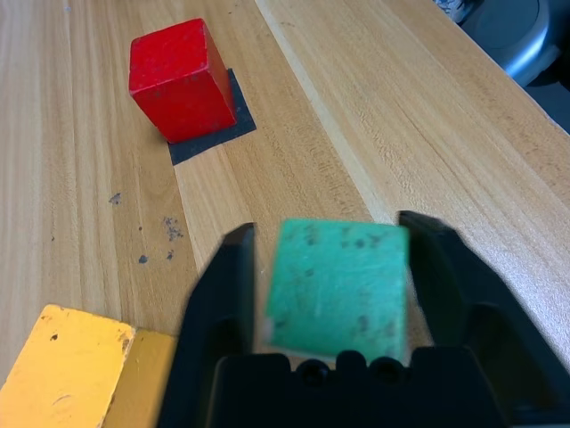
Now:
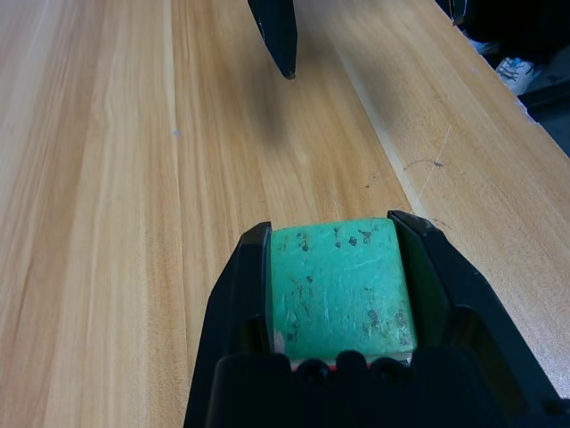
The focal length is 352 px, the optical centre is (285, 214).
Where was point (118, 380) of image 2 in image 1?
[15, 187]
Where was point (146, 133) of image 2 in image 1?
[40, 13]
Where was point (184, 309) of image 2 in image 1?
[73, 128]
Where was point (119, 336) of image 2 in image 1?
[16, 158]
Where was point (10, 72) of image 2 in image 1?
out of view
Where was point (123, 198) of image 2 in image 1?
[19, 63]
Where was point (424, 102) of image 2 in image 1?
out of view
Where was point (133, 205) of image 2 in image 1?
[28, 67]
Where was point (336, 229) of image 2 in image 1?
moved
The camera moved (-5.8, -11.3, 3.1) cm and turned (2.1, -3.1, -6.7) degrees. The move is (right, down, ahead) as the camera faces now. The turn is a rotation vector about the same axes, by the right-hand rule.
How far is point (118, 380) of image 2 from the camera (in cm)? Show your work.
Same point in image 1: (15, 187)
Lens distortion: small
With the camera's turn undone = (15, 187) rotated by (-2.1, 3.1, 6.7) degrees = (49, 172)
Disparity in y = 172 − 380 = -208 px
Pixels from centre = 172 − 214 = -42 px
Depth = (focal length × move down − pixels from centre × move ahead) ÷ disparity = (352 × (-11.3) − (-42) × 3.1) ÷ (-208) = (-3977.6 − (-130.2)) ÷ (-208) = -3847.4 ÷ (-208) = 18.5 cm
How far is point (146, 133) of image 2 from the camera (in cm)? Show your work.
Same point in image 1: (40, 13)
Lens distortion: small
With the camera's turn undone = (40, 13) rotated by (-2.1, 3.1, 6.7) degrees = (95, 11)
Disparity in y = 11 − 133 = -122 px
Pixels from centre = 11 − 214 = -203 px
Depth = (focal length × move down − pixels from centre × move ahead) ÷ disparity = (352 × (-11.3) − (-203) × 3.1) ÷ (-122) = (-3977.6 − (-629.3)) ÷ (-122) = -3348.3 ÷ (-122) = 27.4 cm
